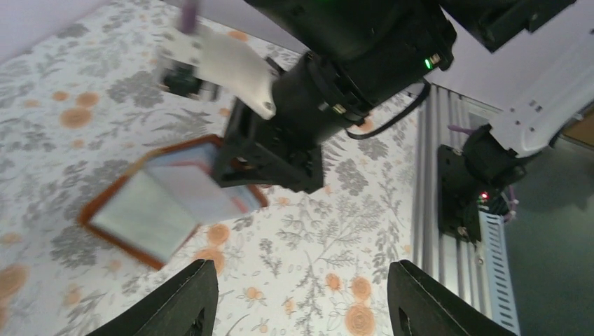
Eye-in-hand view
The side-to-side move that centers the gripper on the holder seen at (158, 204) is 138 mm left.
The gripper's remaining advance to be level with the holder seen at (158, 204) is 173 mm.
